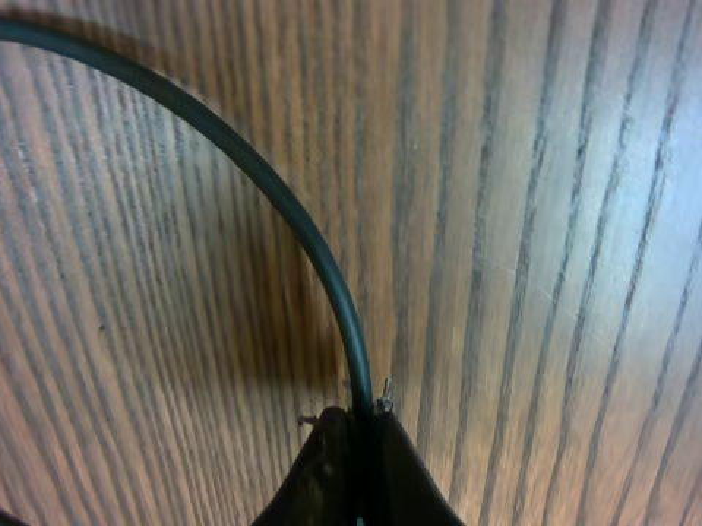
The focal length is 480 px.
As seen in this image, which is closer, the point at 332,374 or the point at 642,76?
the point at 642,76

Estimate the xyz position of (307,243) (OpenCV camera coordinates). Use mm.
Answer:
(-8, -4, 91)

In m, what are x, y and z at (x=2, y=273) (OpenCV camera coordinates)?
(-0.071, 0.002, 0.099)

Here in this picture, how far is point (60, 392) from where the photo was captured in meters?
0.111

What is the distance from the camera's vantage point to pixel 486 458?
12.2 centimetres

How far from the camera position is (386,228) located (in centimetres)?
9.5

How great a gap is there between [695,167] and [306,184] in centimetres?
7.7

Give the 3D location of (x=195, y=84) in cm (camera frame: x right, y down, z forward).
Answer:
(-2.7, -3.1, 8.4)

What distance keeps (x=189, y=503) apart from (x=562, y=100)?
0.131 meters

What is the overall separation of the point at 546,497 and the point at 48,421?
129 millimetres

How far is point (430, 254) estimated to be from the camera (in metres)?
0.098

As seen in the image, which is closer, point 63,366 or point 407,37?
point 407,37

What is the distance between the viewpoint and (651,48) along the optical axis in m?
0.081

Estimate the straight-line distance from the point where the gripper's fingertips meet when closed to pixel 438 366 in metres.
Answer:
0.024

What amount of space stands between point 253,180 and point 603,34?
67 millimetres

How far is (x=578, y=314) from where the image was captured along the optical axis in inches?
4.10

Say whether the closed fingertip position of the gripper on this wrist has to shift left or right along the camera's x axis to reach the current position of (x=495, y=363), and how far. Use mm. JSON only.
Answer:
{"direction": "right", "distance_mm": 30}

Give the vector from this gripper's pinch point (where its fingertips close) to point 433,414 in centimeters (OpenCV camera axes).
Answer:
(1.7, 0.3, 2.1)

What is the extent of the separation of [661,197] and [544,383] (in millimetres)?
49

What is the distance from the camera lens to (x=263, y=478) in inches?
4.86

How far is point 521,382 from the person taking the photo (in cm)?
11.2

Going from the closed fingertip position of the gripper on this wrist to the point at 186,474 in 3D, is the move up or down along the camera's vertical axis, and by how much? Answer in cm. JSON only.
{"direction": "down", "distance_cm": 2.0}

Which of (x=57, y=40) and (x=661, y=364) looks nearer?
(x=57, y=40)

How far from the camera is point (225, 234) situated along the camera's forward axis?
0.095m

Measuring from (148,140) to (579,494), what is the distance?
0.139 m
